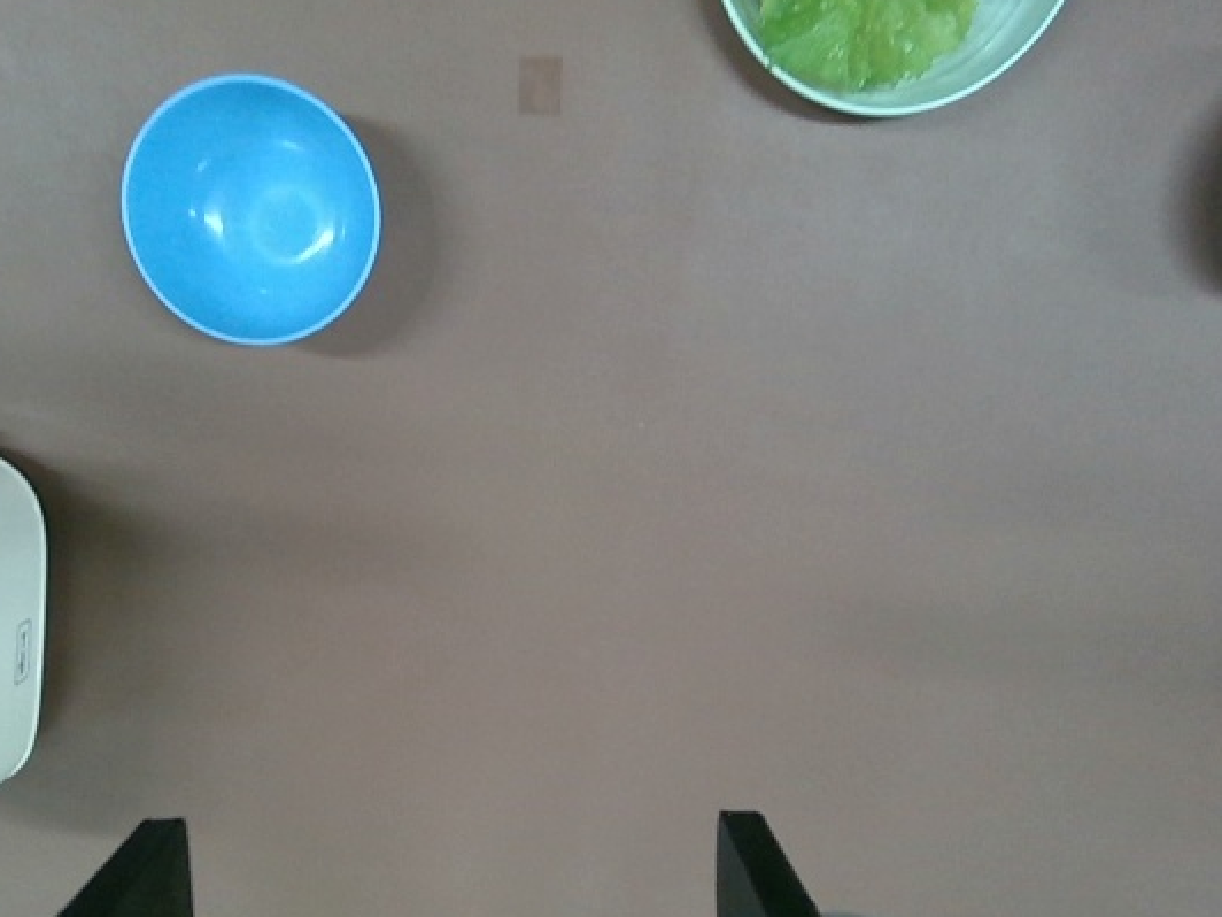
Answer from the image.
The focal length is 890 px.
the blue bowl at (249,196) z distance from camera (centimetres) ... 49.7
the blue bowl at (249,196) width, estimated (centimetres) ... 13.4
